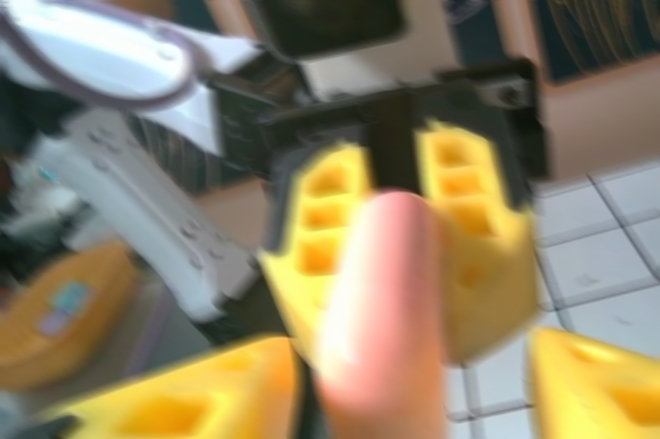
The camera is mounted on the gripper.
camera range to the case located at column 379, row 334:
3in
